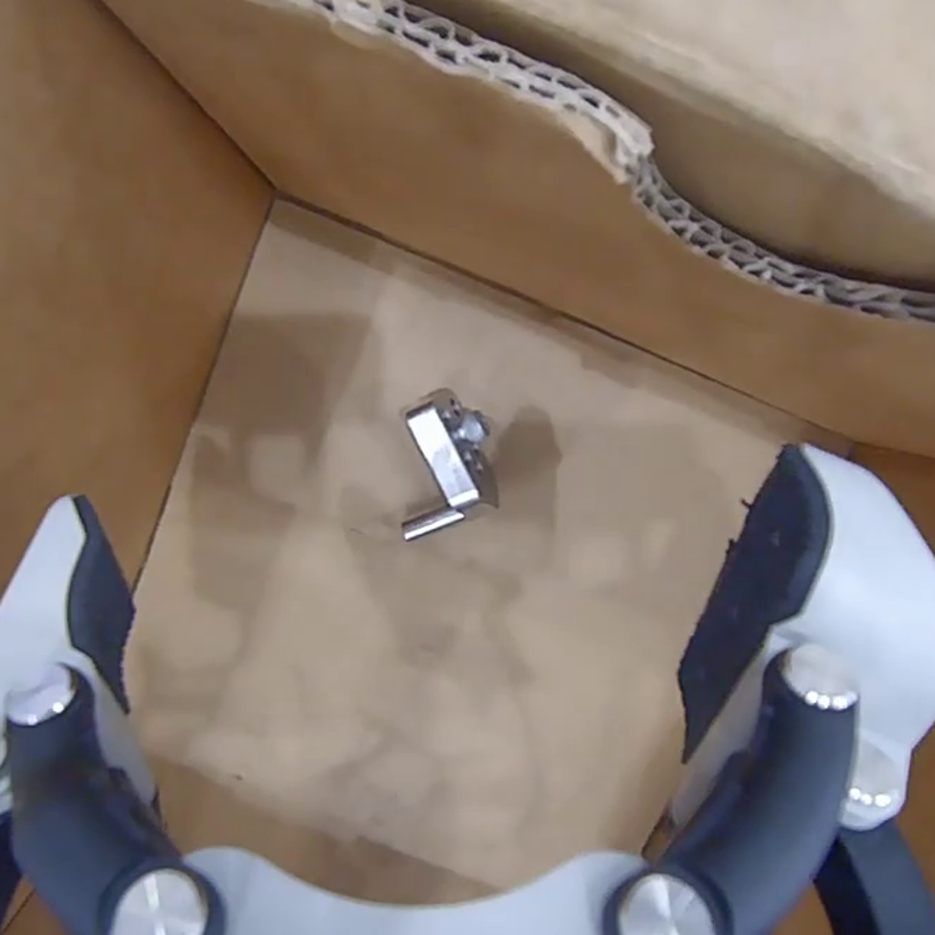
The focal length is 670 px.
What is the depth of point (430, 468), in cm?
21.5
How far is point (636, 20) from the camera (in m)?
0.069
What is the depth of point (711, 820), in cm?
6.2
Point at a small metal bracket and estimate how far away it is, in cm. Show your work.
Pixel: (447, 464)
Endpoints: (449, 391), (449, 526)
Size in the image = 526 - 391 = 135 px
True size: about 4.5 cm
Depth = focal length * true size / size in the image = 670 * 4.5 / 135 = 22.3 cm
